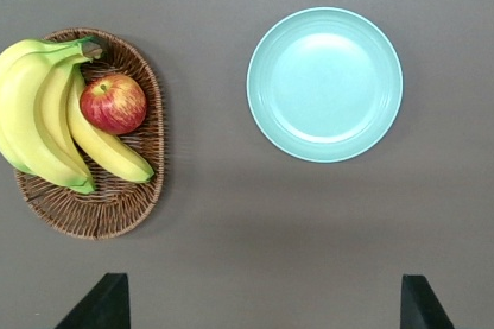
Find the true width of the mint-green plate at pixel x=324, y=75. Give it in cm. 19.7 centimetres.
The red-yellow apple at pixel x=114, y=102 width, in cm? 7.7 centimetres.
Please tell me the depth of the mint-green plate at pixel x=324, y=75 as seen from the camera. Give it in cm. 60.4 centimetres.
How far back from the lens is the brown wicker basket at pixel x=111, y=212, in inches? 24.9 inches.
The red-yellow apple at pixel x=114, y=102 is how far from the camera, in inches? 22.0 inches.
